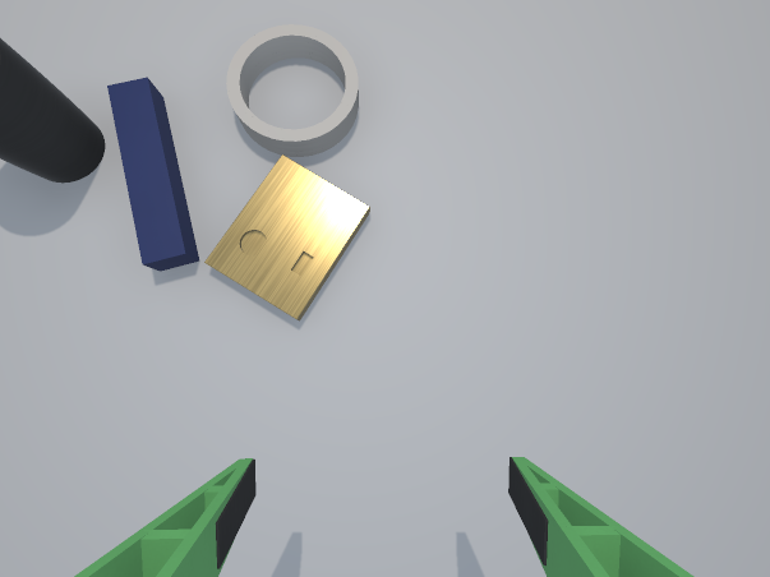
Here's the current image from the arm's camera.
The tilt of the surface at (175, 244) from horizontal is 1°.
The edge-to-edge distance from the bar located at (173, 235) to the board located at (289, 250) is 1 centimeter.
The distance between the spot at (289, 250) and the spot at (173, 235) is 8 centimeters.
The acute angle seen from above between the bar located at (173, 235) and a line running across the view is 74°.
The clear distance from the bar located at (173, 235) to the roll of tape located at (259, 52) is 5 centimeters.
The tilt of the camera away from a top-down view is 9°.
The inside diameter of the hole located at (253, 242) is 2 centimeters.
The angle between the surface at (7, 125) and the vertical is 1°.
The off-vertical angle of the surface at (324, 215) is 90°.
